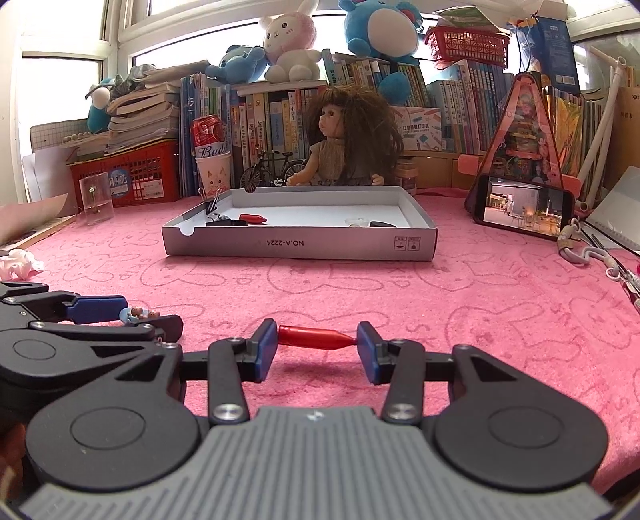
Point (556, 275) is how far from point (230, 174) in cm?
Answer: 62.0 cm.
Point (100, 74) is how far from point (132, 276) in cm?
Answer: 96.3 cm.
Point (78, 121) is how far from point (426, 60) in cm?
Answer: 103.0 cm.
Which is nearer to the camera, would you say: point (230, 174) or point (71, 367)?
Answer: Point (71, 367).
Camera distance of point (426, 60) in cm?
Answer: 63.3 cm.
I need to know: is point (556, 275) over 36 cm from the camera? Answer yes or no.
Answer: No.
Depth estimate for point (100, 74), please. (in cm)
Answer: 69.5 cm.
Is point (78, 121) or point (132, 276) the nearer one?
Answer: Point (132, 276).
